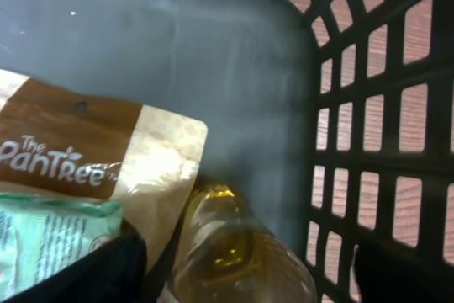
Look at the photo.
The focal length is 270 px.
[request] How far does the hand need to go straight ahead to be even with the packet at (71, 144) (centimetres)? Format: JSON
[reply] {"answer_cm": 6.8}
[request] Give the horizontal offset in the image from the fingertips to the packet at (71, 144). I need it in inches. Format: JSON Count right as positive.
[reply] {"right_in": -3.9}
